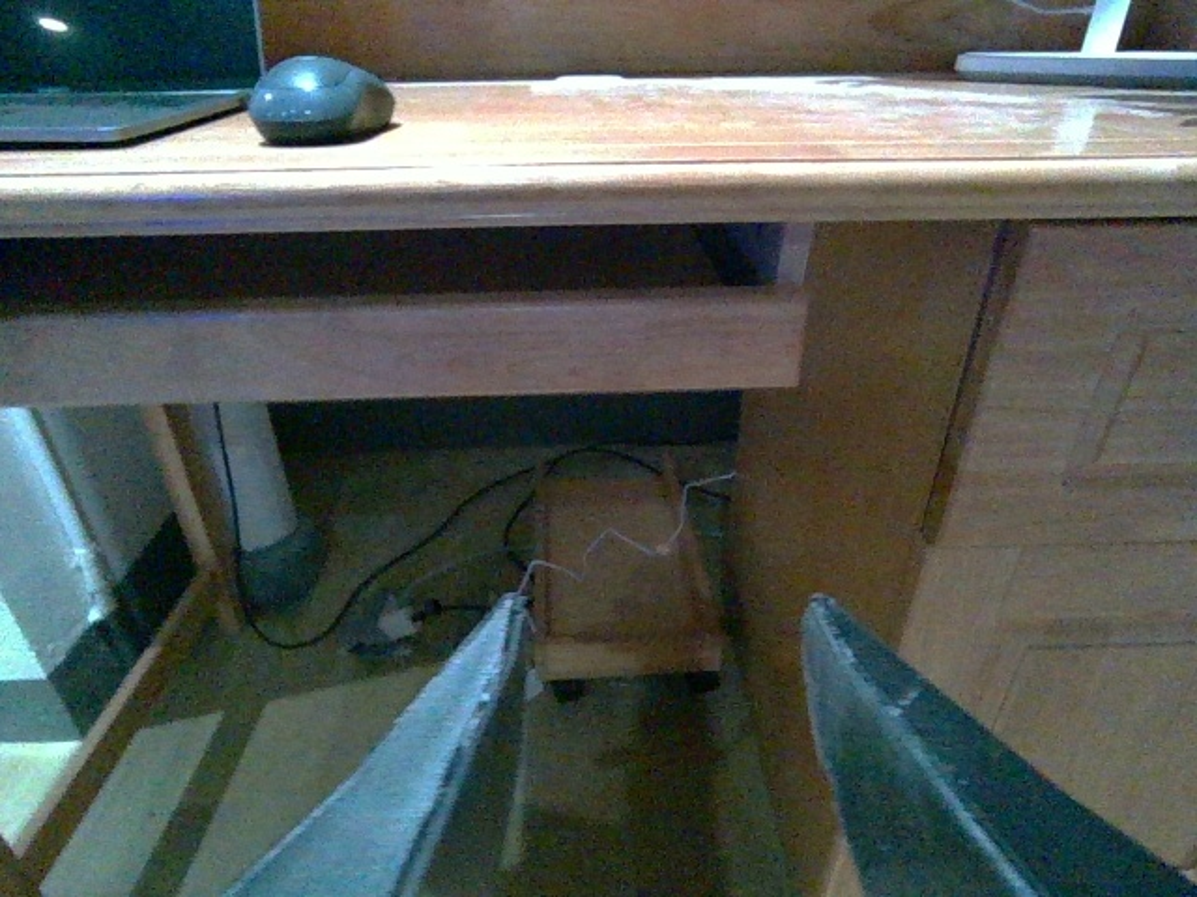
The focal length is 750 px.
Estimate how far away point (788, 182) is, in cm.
30.2
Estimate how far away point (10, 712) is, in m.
0.906
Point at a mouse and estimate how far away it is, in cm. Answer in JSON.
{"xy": [313, 98], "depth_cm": 36.4}
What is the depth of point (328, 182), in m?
0.302
